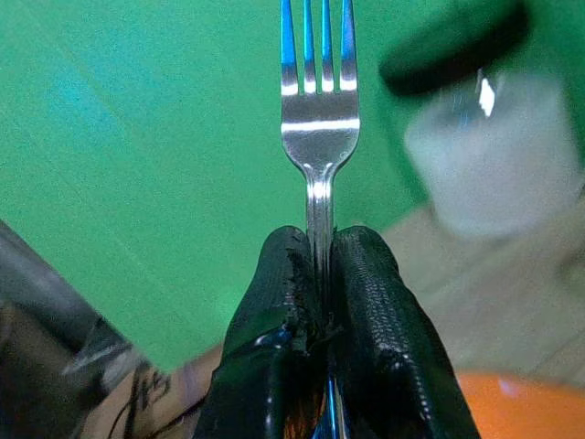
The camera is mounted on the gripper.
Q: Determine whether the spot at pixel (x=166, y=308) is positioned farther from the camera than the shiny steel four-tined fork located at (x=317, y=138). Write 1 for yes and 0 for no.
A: 1
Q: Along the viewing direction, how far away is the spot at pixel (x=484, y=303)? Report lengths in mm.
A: around 255 millimetres
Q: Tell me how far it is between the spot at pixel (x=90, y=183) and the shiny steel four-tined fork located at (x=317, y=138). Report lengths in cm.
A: around 29.1 centimetres
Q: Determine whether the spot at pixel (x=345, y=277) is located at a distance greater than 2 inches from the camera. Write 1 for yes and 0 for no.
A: 1
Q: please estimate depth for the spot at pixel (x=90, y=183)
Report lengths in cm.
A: around 32.7 centimetres
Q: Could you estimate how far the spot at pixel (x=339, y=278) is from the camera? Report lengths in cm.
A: around 7.8 centimetres
